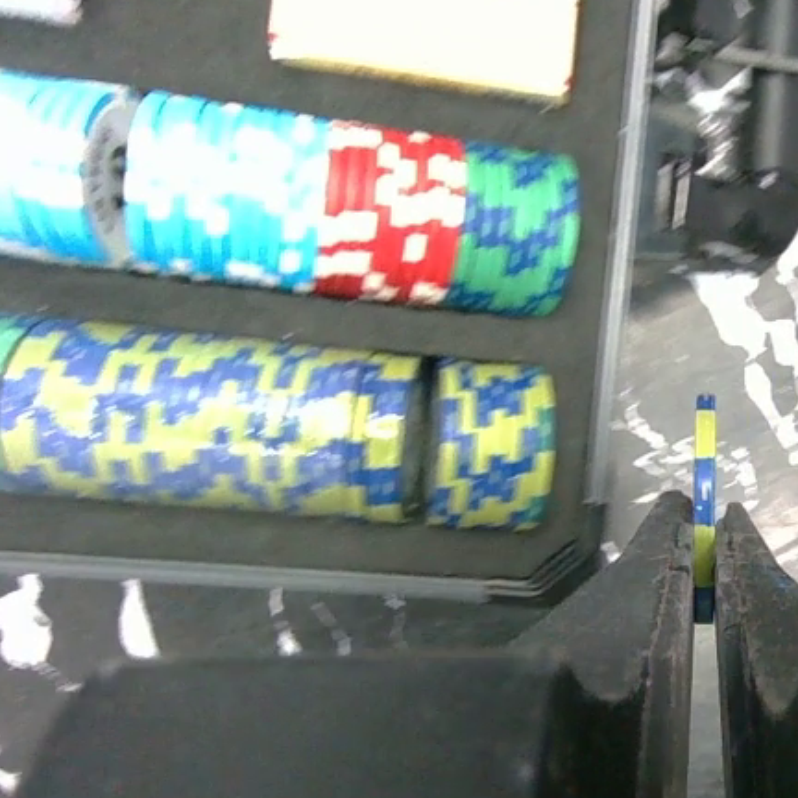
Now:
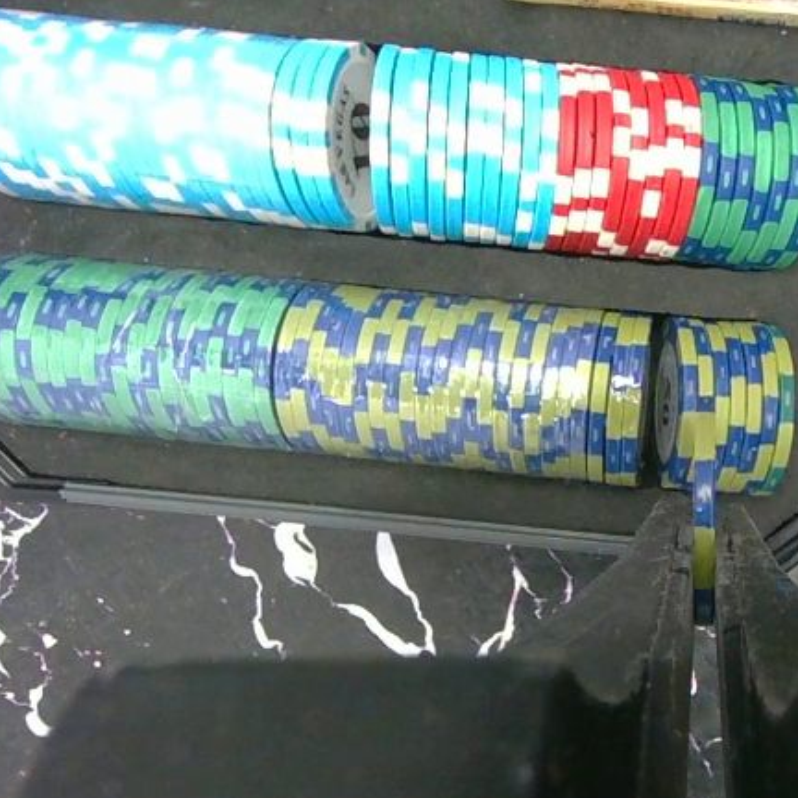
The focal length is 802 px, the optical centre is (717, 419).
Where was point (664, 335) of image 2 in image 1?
[434, 376]
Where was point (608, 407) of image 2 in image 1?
[368, 437]
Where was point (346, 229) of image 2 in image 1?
[99, 266]
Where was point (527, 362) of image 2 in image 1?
[286, 394]
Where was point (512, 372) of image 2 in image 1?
[269, 403]
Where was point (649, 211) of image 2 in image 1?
[413, 256]
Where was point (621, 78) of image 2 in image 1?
[391, 135]
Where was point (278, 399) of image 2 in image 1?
[1, 430]
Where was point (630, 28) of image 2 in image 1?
[403, 97]
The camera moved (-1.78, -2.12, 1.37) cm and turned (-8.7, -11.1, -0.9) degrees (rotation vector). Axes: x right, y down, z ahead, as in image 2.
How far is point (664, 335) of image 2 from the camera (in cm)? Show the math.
Same point in image 1: (434, 376)
Lens distortion: small
With the camera's turn undone = (434, 376) rotated by (8.7, 11.1, 0.9) degrees = (598, 253)
Shift in y = 253 − 335 = -82 px
Pixels from centre = 253 − 419 = -166 px
Depth = (focal length × move down − pixels from centre × move ahead) / shift = (802 × (-2.12) − (-166) × 1.37) / (-82) = (-1700.24 − (-227.42)) / (-82) = -1472.82 / (-82) = 18.0 cm
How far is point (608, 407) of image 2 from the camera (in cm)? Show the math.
Same point in image 1: (368, 437)
Lens distortion: small
With the camera's turn undone = (368, 437) rotated by (8.7, 11.1, 0.9) degrees = (539, 313)
Shift in y = 313 − 407 = -94 px
Pixels from centre = 313 − 419 = -106 px
Depth = (focal length × move down − pixels from centre × move ahead) / shift = (802 × (-2.12) − (-106) × 1.37) / (-94) = (-1700.24 − (-145.22)) / (-94) = -1555.02 / (-94) = 16.5 cm
